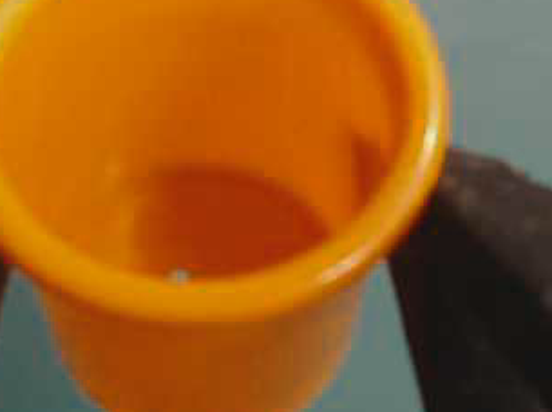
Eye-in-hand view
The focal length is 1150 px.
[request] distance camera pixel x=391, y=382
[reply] 226 mm
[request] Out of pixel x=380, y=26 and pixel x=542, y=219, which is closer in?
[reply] pixel x=542, y=219
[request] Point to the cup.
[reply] x=196, y=156
